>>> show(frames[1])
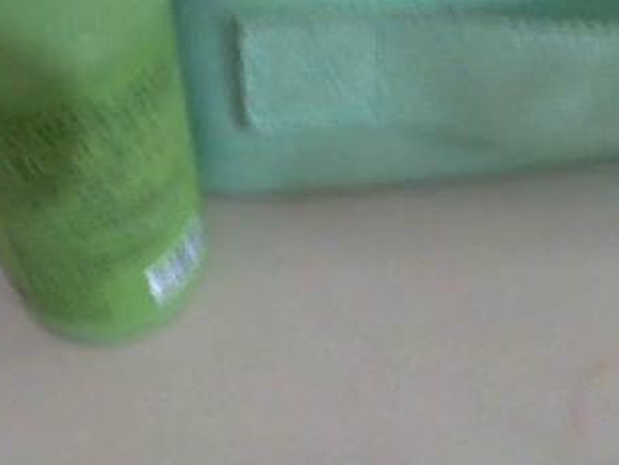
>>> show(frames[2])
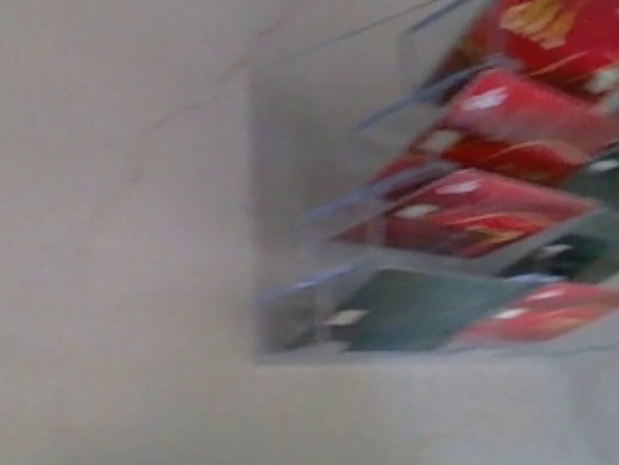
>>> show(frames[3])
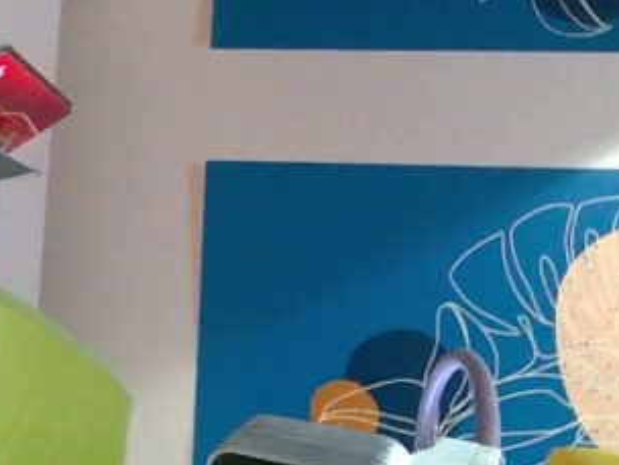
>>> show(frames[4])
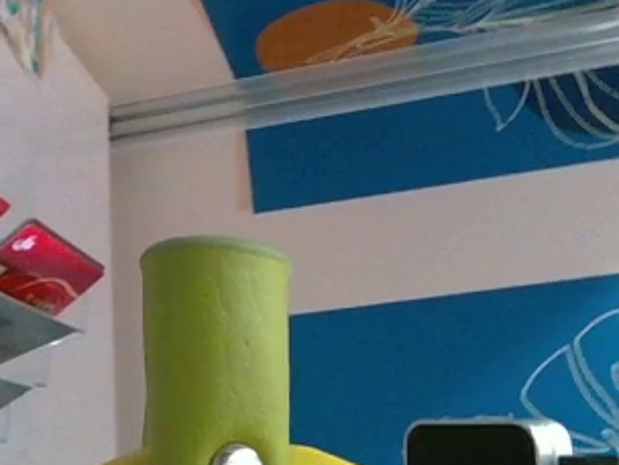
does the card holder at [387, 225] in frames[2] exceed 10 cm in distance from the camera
yes
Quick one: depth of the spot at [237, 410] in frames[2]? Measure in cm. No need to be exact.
Along the camera's viewing axis, the spot at [237, 410] in frames[2] is 26 cm out.
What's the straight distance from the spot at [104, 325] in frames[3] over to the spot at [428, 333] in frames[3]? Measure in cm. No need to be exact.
The segment joining the spot at [104, 325] in frames[3] and the spot at [428, 333] in frames[3] has a length of 29 cm.
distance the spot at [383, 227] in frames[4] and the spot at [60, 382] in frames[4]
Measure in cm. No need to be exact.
The distance from the spot at [383, 227] in frames[4] to the spot at [60, 382] in frames[4] is 36 cm.
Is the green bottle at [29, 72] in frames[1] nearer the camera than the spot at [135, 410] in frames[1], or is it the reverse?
Of the spot at [135, 410] in frames[1] and the green bottle at [29, 72] in frames[1], the one nearer the lens is the green bottle at [29, 72] in frames[1].
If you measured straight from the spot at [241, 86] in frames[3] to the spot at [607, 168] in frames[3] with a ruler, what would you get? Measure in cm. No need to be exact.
Going straight from the spot at [241, 86] in frames[3] to the spot at [607, 168] in frames[3] covers 34 cm.
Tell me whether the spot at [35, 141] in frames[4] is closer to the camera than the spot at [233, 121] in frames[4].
yes
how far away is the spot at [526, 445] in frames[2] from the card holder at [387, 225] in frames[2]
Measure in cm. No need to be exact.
The 3D distance between the card holder at [387, 225] in frames[2] and the spot at [526, 445] in frames[2] comes to 17 cm.
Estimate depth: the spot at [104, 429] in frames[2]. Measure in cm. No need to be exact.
From the look of it, the spot at [104, 429] in frames[2] is 22 cm from the camera.
